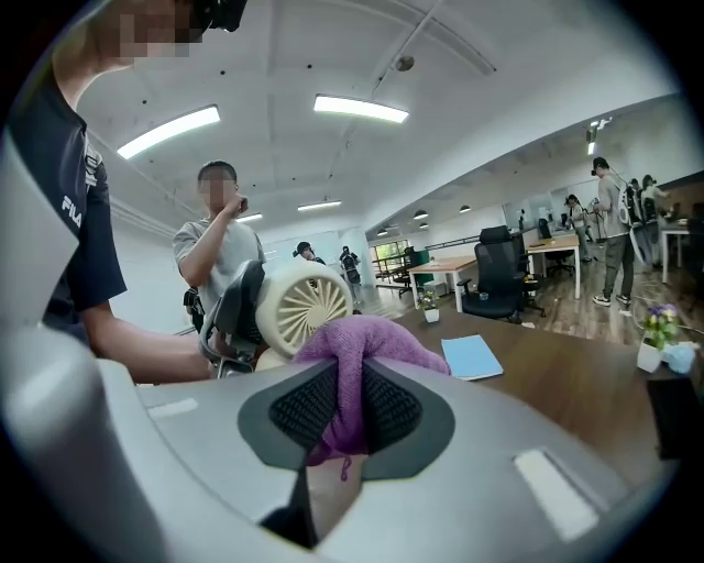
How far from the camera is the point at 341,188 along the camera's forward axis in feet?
16.589

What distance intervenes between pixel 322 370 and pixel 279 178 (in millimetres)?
4821

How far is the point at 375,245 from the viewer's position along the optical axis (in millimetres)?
5989

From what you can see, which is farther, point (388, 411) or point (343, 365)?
point (343, 365)

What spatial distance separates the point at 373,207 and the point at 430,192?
2.245 m

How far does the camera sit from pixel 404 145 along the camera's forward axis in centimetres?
302.9

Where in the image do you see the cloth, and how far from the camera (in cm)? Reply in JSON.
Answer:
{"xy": [355, 350], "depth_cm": 9.8}

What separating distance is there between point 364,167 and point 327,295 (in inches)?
197.17

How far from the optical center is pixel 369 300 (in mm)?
4385

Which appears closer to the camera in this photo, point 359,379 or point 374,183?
point 359,379

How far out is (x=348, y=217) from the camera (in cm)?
558.2

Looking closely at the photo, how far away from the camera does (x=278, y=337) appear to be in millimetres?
94

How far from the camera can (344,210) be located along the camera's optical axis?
18.162 ft

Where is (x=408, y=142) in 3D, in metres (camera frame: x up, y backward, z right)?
(2.817, -2.891, 1.191)

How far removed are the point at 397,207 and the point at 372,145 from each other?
63.04 inches

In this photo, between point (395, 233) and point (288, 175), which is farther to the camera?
point (395, 233)

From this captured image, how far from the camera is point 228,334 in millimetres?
129

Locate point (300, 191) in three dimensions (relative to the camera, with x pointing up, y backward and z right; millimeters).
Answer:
(2506, -4614, -1568)
